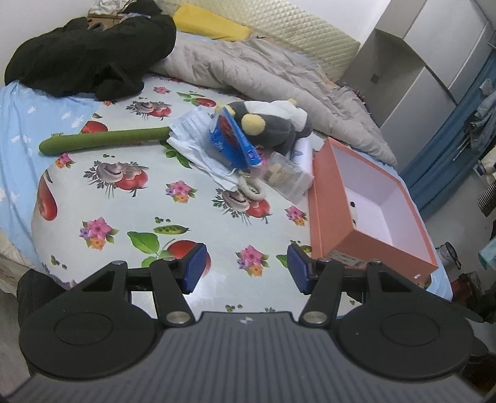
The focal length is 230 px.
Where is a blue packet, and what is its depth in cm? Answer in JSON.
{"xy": [228, 137], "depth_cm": 48.8}
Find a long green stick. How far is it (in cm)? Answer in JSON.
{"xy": [59, 144], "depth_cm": 33.4}
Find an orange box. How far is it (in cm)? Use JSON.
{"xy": [390, 232], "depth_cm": 61.7}
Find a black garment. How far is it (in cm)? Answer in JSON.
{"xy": [73, 59], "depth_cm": 41.8}
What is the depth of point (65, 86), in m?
0.436
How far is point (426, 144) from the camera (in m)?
2.003
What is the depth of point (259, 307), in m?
0.329
